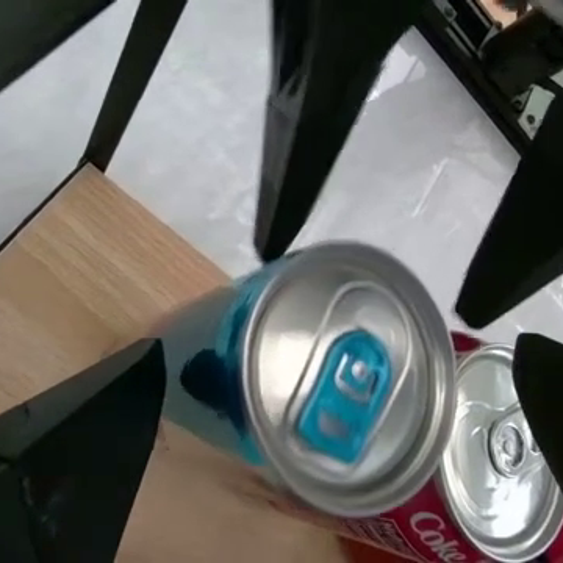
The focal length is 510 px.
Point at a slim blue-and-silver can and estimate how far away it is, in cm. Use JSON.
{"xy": [308, 352], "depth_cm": 9.6}
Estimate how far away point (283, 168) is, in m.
0.108
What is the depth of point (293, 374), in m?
0.094
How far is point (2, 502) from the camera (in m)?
0.057
